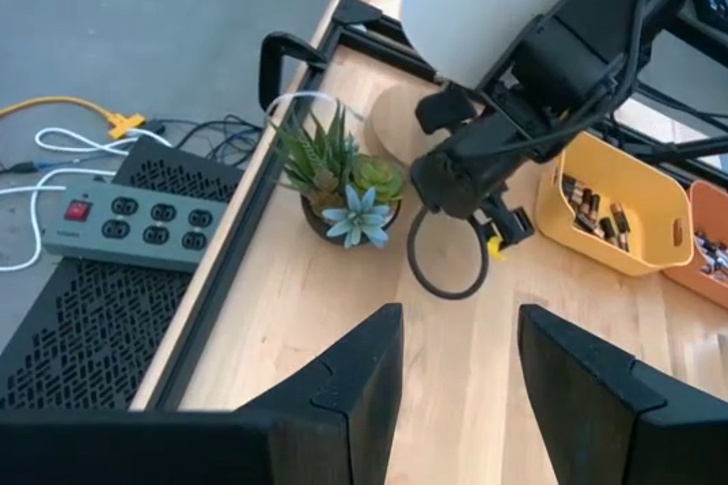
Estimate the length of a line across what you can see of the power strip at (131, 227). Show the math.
Actual size ≈ 11.8 cm
Edges: (126, 264), (137, 187)
Apparent size = √((137 − 126)² + (264 − 187)²) = 78 px
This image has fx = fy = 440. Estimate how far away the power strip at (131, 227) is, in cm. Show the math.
Depth = focal length × actual size ÷ apparent size = 440 × 11.8 ÷ 78 = 66.6 cm
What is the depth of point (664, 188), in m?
0.620
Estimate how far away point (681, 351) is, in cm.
58.7
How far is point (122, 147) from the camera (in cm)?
129.2
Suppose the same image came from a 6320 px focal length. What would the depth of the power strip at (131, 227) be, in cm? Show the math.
Depth = focal length × actual size ÷ apparent size = 6320 × 11.8 ÷ 78 = 956.1 cm
